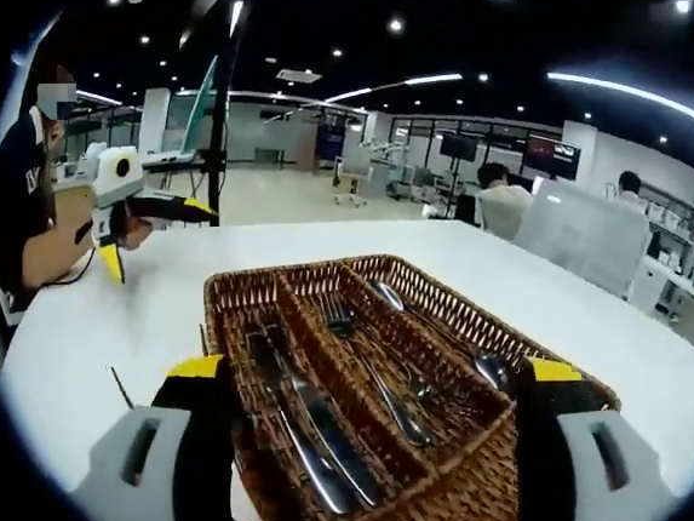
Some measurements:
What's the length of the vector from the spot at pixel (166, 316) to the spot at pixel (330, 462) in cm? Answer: 23.8
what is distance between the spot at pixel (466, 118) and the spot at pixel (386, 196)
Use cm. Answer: 262.3
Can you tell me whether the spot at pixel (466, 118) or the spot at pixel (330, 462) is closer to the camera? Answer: spot at pixel (330, 462)
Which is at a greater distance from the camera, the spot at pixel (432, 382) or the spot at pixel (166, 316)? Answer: spot at pixel (166, 316)
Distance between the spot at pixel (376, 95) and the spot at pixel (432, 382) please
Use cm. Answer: 624.3
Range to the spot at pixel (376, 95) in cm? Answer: 502.5
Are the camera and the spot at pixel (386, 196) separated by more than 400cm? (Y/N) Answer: Y
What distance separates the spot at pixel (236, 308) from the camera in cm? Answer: 27.2
